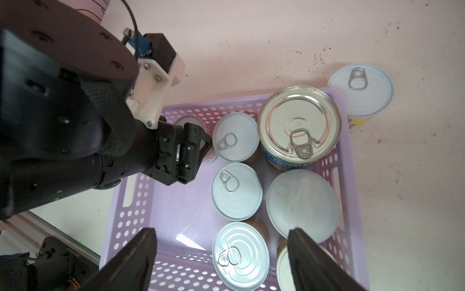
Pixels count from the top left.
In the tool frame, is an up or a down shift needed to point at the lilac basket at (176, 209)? down
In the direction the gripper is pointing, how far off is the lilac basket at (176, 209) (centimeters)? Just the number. 17.0
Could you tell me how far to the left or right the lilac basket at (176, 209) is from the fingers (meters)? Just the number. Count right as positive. -0.096
